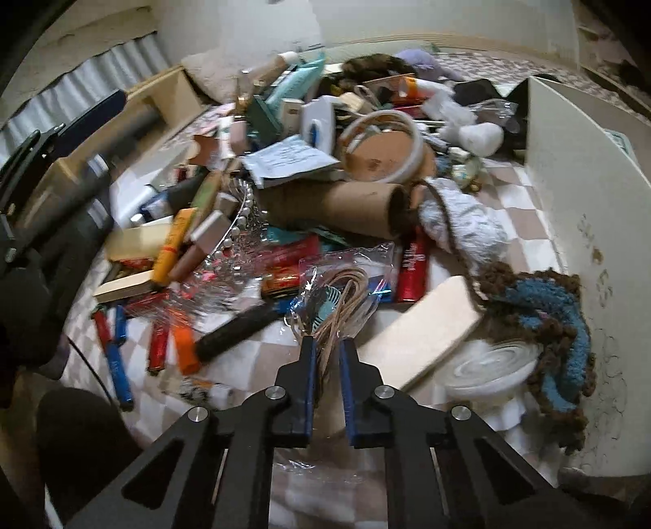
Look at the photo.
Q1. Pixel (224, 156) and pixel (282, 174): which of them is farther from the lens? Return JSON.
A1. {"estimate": "pixel (224, 156)"}

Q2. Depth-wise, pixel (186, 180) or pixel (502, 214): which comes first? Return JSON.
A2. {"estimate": "pixel (502, 214)"}

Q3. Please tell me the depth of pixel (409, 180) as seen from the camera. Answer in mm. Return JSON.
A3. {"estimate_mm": 187}

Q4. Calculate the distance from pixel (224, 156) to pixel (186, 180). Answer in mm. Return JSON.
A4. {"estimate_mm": 90}

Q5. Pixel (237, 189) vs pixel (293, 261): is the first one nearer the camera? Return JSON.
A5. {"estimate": false}

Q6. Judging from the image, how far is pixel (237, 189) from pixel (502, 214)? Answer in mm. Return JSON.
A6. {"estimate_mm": 256}

